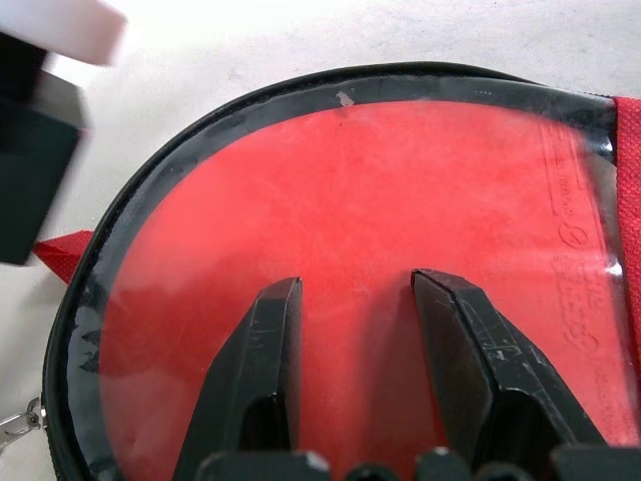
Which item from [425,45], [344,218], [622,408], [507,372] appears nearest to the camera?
[507,372]

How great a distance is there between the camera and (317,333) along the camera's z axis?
105 mm

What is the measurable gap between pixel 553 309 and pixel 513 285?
0.036 feet

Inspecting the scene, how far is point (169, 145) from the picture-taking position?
0.445 feet

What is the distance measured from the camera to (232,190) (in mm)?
132

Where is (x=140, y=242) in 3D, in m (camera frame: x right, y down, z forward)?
(-0.057, 0.000, 0.126)

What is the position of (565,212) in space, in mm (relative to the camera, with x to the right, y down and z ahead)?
(69, -8, 111)

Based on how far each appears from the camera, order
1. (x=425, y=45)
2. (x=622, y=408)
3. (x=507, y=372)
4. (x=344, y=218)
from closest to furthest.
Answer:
(x=507, y=372)
(x=622, y=408)
(x=344, y=218)
(x=425, y=45)

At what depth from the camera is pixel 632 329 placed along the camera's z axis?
3.65 inches

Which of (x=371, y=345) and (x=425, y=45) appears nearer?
(x=371, y=345)

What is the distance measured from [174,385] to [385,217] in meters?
0.076

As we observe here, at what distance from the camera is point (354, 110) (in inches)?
5.42

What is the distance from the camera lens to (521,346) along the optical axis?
67mm

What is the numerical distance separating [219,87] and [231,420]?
6.50 inches

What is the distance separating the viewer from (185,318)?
0.114 m

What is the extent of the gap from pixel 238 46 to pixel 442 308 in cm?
17.5

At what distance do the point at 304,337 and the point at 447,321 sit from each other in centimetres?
4.1

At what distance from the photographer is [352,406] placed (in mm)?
95

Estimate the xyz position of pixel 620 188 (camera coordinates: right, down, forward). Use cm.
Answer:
(8.3, -1.5, 10.7)

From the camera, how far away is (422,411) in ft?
0.304

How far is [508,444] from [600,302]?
0.054 meters

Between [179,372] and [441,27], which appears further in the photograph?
[441,27]

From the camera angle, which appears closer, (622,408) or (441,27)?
(622,408)
